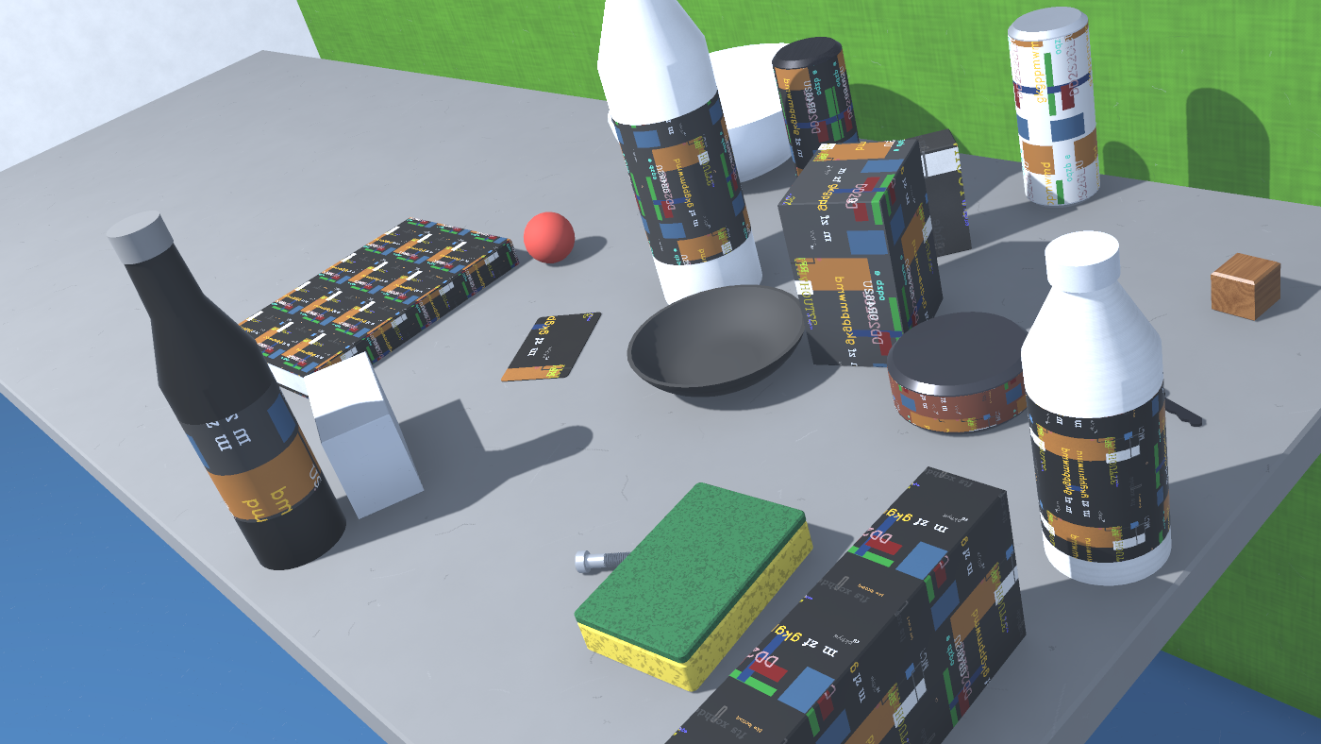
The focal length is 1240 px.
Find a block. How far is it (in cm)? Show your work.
Location: (361, 435)
Edge pixels: (324, 451), (396, 419)
Size in pixels = √((396 - 324)² + (451 - 419)²) = 79 px
Real size ≈ 4.8 cm
Distance from the camera = focal length · real size / size in pixels = 1240 · 4.8 / 79 = 75.3 cm
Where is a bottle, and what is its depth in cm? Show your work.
Location: (1096, 419)
Edge pixels: (1028, 412), (1164, 404)
Size in pixels = √((1164 - 1028)² + (412 - 404)²) = 136 px
Real size ≈ 5.8 cm
Distance from the camera = focal length · real size / size in pixels = 1240 · 5.8 / 136 = 52.9 cm
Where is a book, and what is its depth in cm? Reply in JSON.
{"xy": [376, 297], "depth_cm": 101.9}
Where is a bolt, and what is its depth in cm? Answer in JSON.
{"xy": [597, 560], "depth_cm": 69.2}
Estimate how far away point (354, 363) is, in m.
0.85
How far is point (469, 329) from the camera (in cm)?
98.2
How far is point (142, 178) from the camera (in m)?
1.54
